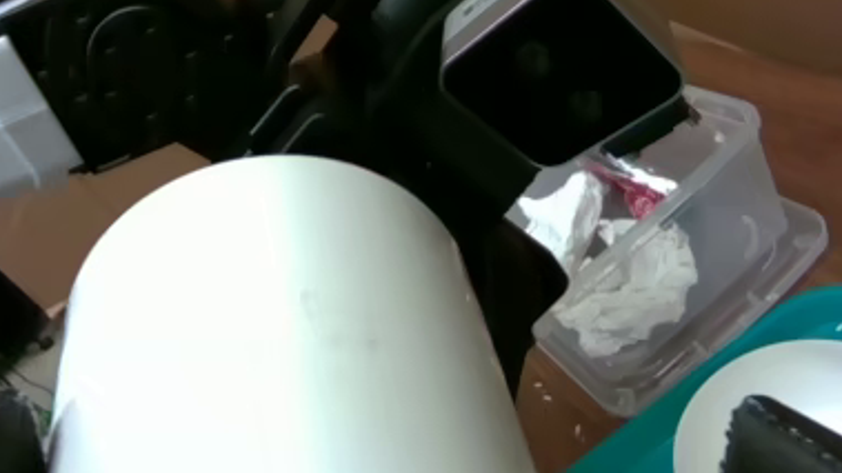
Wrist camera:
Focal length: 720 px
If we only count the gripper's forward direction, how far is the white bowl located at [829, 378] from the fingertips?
0.208 meters.
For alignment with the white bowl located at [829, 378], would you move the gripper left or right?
Right, that's it.
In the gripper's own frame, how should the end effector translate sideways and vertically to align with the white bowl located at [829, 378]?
Move 0.219 meters to the right and 0.170 meters down.
